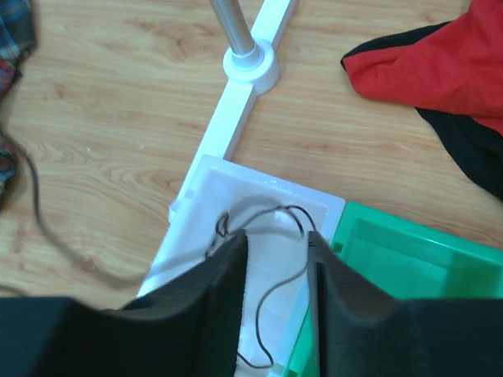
Q: left or right to line up w/ the metal pole at x=241, y=36?
A: left
Q: How far does the TCP still need to travel forward to reach the level of the metal pole at x=241, y=36? [meters] Number only.
A: 0.244
